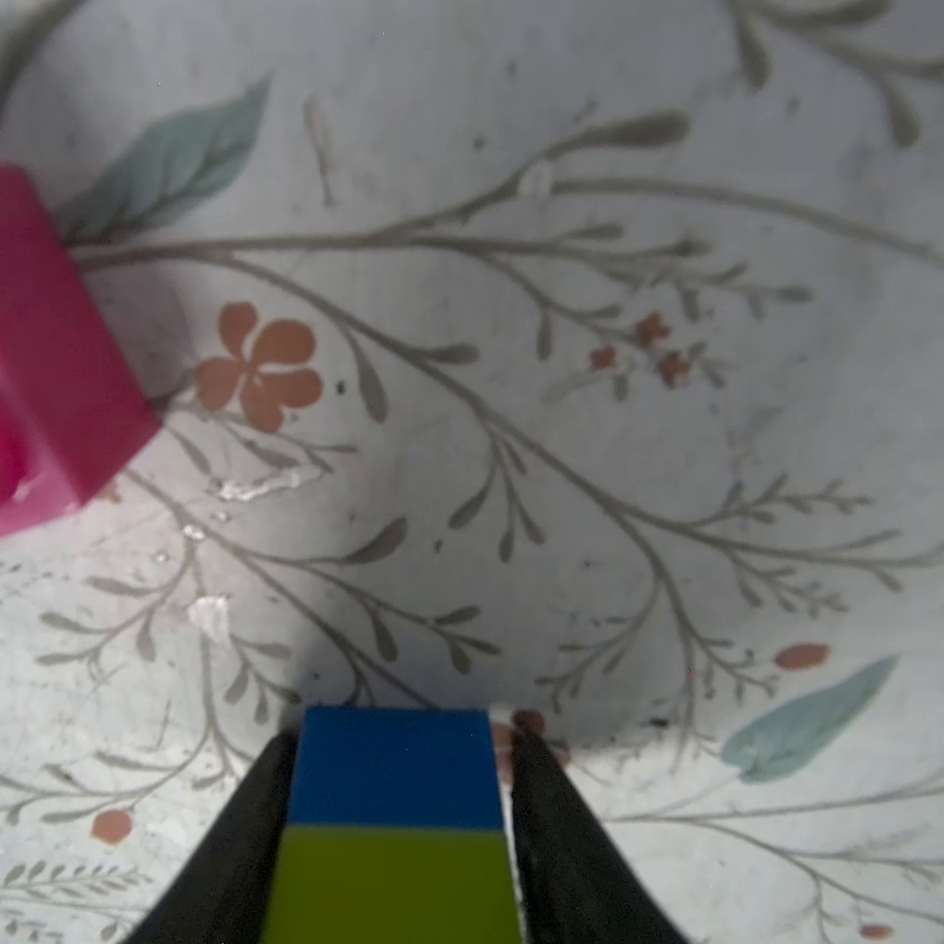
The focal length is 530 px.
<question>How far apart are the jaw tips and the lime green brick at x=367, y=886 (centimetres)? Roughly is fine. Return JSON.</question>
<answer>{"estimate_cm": 3}</answer>
